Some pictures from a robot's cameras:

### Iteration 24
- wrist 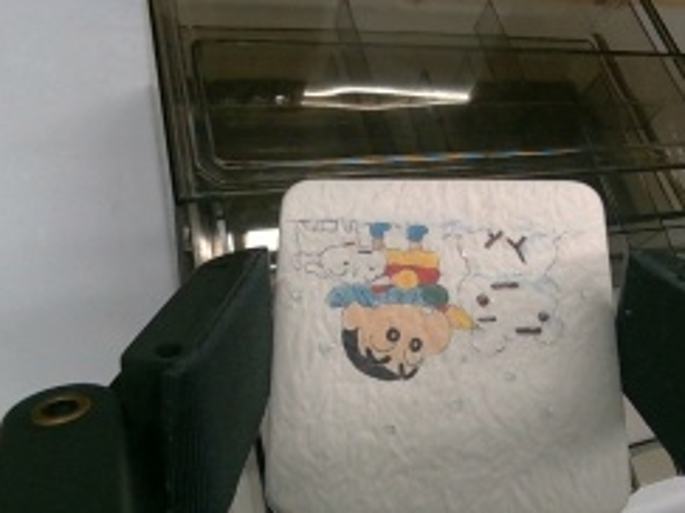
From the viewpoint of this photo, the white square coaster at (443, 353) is 96 millimeters away.
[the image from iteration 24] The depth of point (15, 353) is 225 millimeters.
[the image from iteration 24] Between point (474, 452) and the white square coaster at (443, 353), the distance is 16 millimeters.

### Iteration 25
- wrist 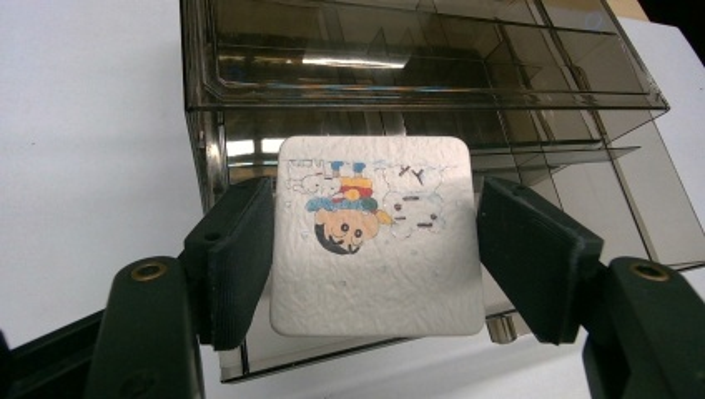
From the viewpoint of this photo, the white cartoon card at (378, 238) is 97 millimeters away.
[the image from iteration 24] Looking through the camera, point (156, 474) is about 74 millimeters away.
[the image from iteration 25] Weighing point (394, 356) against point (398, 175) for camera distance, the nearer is point (398, 175).
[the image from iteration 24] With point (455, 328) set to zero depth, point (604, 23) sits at 194 millimeters.
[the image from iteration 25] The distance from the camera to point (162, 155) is 205 millimeters.
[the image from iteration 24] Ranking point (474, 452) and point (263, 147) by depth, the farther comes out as point (263, 147).
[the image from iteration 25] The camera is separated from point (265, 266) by 90 millimeters.
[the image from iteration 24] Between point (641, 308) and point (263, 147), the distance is 104 millimeters.
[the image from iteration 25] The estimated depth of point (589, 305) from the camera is 72 millimeters.
